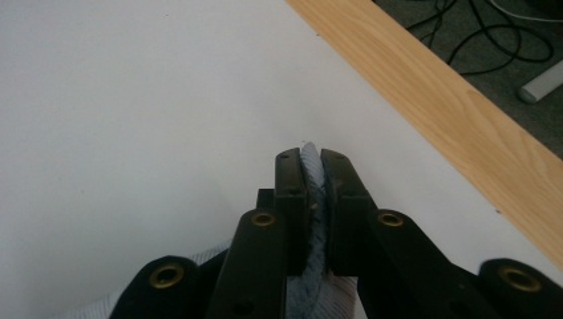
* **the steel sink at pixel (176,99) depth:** Not found.
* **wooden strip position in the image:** (453,112)
